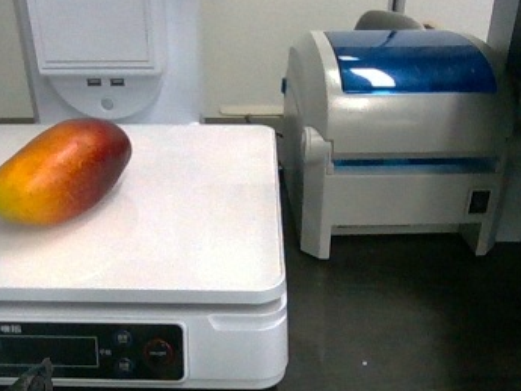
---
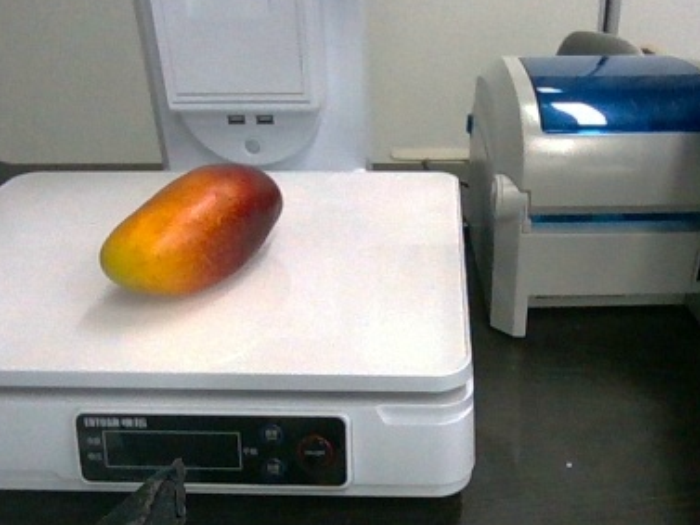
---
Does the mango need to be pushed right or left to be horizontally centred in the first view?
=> right
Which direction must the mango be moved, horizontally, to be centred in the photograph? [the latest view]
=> right
